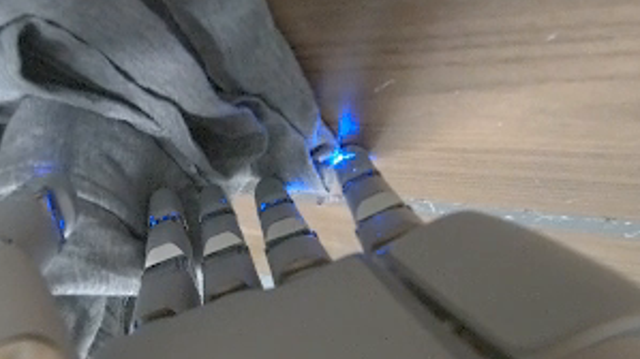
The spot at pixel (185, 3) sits 0.117m from the camera.
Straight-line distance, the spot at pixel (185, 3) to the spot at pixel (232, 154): 0.053m.
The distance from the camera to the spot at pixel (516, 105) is 0.162m.
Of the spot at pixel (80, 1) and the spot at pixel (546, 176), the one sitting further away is the spot at pixel (546, 176).
